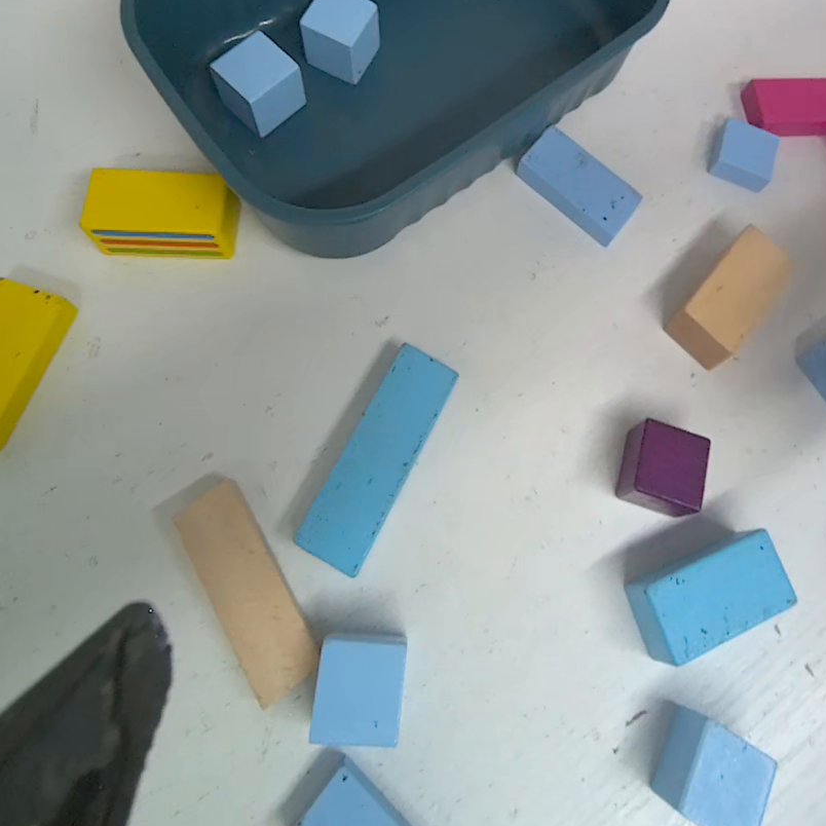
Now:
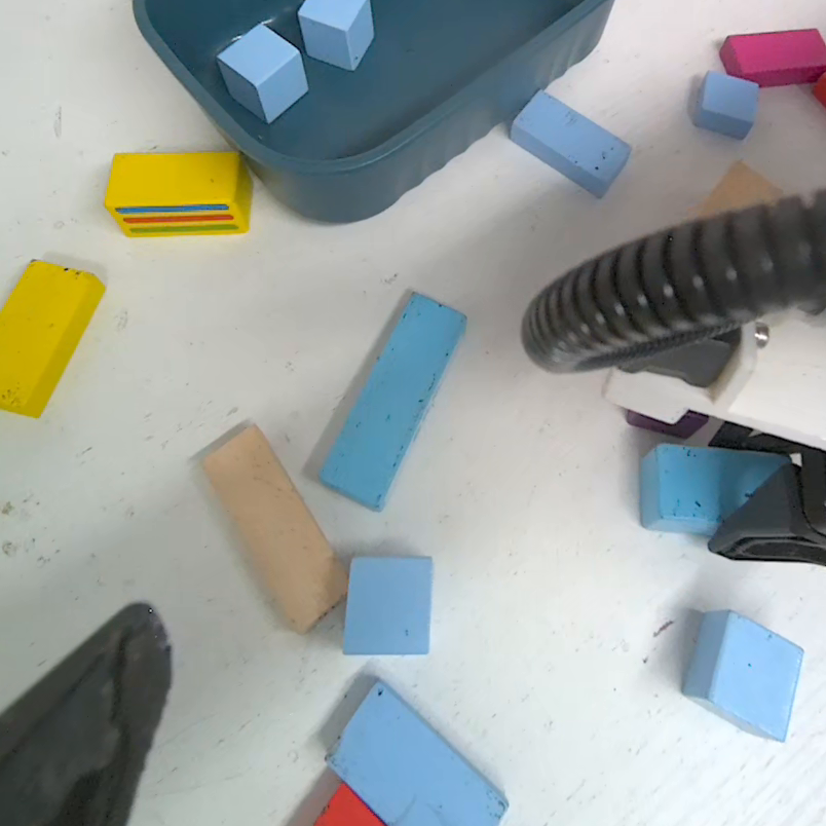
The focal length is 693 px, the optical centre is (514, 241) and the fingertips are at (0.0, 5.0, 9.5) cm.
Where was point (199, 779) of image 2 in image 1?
out of view
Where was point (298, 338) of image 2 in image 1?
[280, 381]
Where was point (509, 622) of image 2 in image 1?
[479, 702]
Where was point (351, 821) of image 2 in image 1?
out of view
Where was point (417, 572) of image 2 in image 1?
[391, 651]
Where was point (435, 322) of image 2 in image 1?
[425, 377]
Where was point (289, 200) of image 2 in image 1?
[278, 231]
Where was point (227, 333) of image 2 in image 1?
[206, 370]
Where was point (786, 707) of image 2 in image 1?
[754, 824]
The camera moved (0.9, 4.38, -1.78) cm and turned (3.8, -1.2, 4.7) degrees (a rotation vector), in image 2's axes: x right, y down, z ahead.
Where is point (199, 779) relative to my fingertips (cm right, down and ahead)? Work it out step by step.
In image 1: out of view, so can't triangulate
Estimated depth ≈ 24.4 cm
Right of the camera ≈ -11.1 cm
Down from the camera ≈ 17.8 cm
Offset = (right, down, depth) − fingertips = (-11.1, 17.8, 24.4) − (0.0, 5.0, 9.5) = (-11.1, 12.8, 14.9) cm
If I closed now, would that point be between the fingertips? no
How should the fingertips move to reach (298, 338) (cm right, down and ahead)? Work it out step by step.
In image 1: (280, 381)
Lens distortion: small
With the camera's turn undone = (280, 381) rotated by (-3.8, 1.2, -4.7) degrees = (307, 447)
Parallax in y = 447 − 338 = 109 px
Pixels from centre = 447 − 241 = 206 px
Depth = (focal length × move down − pixels from centre × move ahead) ÷ parallax = (693 × 4.38 − 206 × (-1.78)) ÷ 109 = (3035.34 − (-366.68)) ÷ 109 = 3402.02 ÷ 109 = 31.2 cm
Right of the camera ≈ -9.8 cm
Down from the camera ≈ 4.1 cm
Offset = (right, down, depth) − fingertips = (-9.8, 4.1, 31.2) − (0.0, 5.0, 9.5) = (-9.8, -0.9, 21.7) cm
If I closed now, would that point be between the fingertips? no
